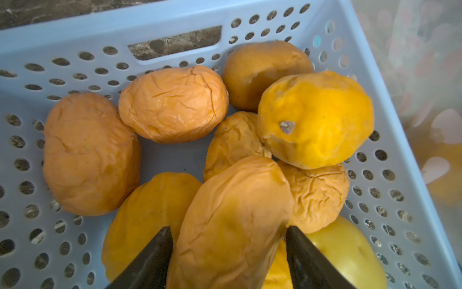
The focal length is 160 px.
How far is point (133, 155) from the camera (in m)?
0.132
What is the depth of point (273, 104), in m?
0.093
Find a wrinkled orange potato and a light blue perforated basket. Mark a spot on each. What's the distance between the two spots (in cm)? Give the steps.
Wrinkled orange potato: pixel (174, 103), depth ≈ 11.6 cm
Light blue perforated basket: pixel (52, 241), depth ≈ 10.6 cm
Difference in the image plane ≈ 11.6 cm
Depth difference = 11.6 - 10.6 = 1.0 cm
Total distance = sqrt(difference in the image plane^2 + depth difference^2) = sqrt(11.6^2 + 1.0^2) = 11.6 cm
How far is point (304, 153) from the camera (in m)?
0.092
